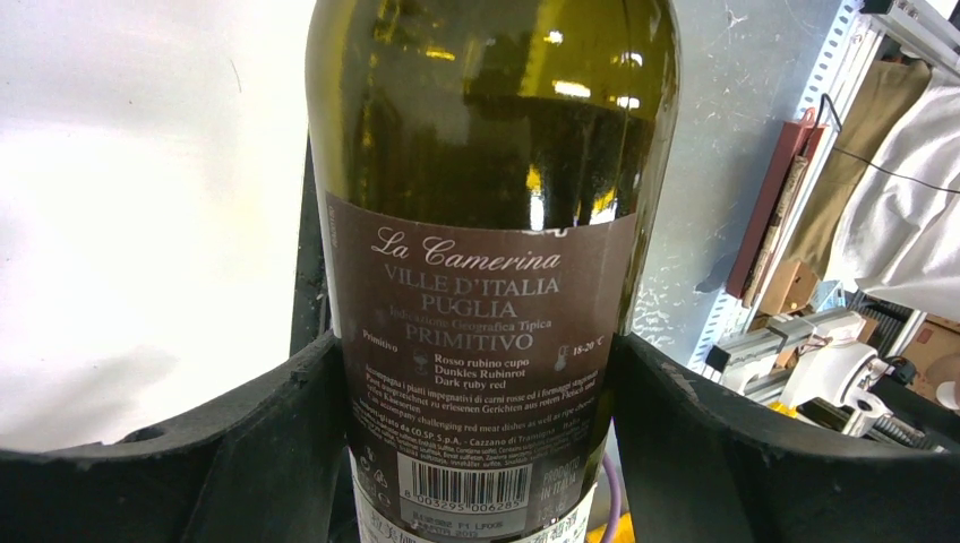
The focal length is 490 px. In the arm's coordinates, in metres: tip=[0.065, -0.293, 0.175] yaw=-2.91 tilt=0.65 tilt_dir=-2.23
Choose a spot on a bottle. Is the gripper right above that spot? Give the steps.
Bottle: at (491, 104)
Going straight down, the gripper lands at: (481, 334)
Gap right in the picture: about -0.020 m, after correcting for the viewing angle (in raw pixels, the point is right of the landing spot)
Gap up in the picture: about 0.073 m
Picture right, in the arm's axes = (cos(yaw), sin(yaw)) = (cos(-2.91), sin(-2.91)) = (-0.973, -0.230)
Picture up, in the arm's axes = (-sin(yaw), cos(yaw)) = (0.230, -0.973)
Move = gap right * picture right + gap up * picture up = -0.020 * (-0.973, -0.230) + 0.073 * (0.230, -0.973) = (0.036, -0.066) m
New position = tip + move = (0.065, -0.293) + (0.036, -0.066) = (0.101, -0.359) m
Distance to move = sqrt(0.036^2 + (-0.066)^2) = 0.075 m
Lined up (within 0.02 m)? 0.075 >= 0.02, so no
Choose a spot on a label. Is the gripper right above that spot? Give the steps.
Label: at (478, 308)
Going straight down, the gripper lands at: (481, 334)
Gap right in the picture: about -0.025 m
Gap up in the picture: about 0.040 m
Picture right, in the arm's axes = (cos(yaw), sin(yaw)) = (cos(-2.91), sin(-2.91)) = (-0.973, -0.230)
Picture up, in the arm's axes = (-sin(yaw), cos(yaw)) = (0.230, -0.973)
Move = gap right * picture right + gap up * picture up = -0.025 * (-0.973, -0.230) + 0.040 * (0.230, -0.973) = (0.034, -0.033) m
New position = tip + move = (0.065, -0.293) + (0.034, -0.033) = (0.099, -0.326) m
Distance to move = sqrt(0.034^2 + (-0.033)^2) = 0.047 m
Lined up (within 0.02 m)? 0.047 >= 0.02, so no
